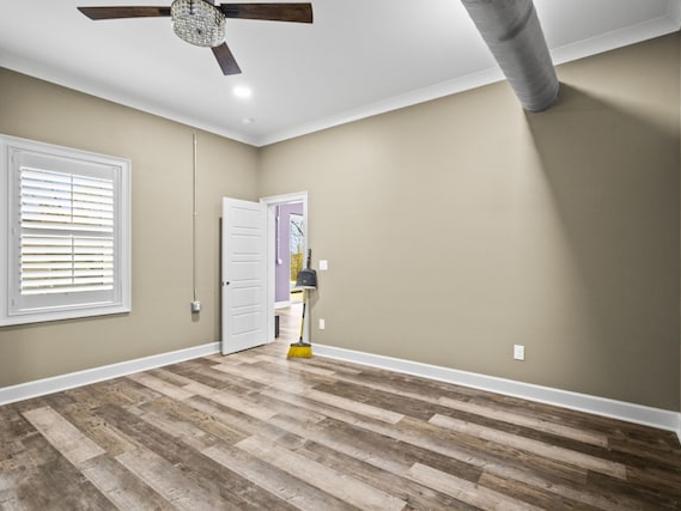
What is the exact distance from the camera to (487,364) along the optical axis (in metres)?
3.37

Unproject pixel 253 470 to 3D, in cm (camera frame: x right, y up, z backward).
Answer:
(-51, -126, -217)

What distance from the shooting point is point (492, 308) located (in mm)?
3348

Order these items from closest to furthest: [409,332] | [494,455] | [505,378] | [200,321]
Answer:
[494,455] → [505,378] → [409,332] → [200,321]

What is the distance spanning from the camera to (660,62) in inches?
103

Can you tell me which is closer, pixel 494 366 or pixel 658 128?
pixel 658 128

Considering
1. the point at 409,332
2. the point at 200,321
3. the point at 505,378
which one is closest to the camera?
the point at 505,378

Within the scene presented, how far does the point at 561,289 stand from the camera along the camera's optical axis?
299cm

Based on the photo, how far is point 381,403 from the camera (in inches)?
123

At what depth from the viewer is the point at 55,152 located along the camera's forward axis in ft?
11.5

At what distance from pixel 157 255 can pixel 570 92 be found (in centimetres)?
440

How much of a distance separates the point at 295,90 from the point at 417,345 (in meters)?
2.95

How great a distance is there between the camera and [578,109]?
9.58 feet

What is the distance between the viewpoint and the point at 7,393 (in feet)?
10.6

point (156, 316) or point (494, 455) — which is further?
point (156, 316)

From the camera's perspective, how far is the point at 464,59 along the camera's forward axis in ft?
10.4

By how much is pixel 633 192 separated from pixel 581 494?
2.13 m

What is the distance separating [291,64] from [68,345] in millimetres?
3365

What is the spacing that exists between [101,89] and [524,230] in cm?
434

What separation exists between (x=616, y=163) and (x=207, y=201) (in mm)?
4341

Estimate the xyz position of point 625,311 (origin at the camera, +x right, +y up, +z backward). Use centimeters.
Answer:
(217, -43, -271)

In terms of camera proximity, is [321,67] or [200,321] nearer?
[321,67]

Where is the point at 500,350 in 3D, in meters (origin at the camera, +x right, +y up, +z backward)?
(1.47, -0.86, -3.30)
